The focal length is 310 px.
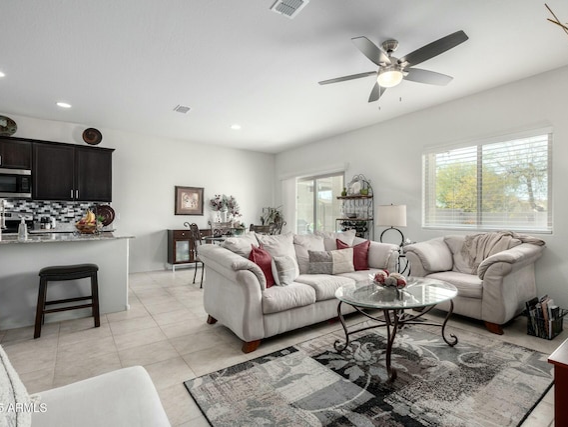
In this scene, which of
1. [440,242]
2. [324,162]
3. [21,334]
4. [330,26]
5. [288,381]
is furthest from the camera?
[324,162]

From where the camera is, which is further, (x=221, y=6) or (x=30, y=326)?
(x=30, y=326)

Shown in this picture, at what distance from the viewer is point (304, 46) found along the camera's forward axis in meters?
2.92

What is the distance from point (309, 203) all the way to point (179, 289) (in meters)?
3.46

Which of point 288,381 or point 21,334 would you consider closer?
point 288,381

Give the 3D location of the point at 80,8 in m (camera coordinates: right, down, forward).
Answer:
(-1.60, -1.61, 2.49)

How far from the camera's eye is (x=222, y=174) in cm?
724

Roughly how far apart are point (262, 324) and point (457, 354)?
1631 mm

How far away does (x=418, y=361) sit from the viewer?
2.37 metres

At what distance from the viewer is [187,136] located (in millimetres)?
6350

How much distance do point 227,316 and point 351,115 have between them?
3610mm

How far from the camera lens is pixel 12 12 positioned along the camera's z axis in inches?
100

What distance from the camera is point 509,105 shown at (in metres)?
3.65

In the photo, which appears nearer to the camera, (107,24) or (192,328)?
(107,24)

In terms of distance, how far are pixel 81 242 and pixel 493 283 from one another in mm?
4349

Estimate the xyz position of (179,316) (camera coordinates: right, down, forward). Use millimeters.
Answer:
(-1196, 1179, 3588)

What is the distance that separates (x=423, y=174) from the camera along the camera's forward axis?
179 inches

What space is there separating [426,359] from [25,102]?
598cm

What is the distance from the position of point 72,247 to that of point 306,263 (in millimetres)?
2628

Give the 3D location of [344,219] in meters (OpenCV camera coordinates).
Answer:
(1.10, 0.11, 5.50)

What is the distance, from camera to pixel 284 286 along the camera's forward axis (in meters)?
2.90

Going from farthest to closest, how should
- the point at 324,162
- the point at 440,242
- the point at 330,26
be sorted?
the point at 324,162 > the point at 440,242 > the point at 330,26

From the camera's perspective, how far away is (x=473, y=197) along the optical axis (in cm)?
407
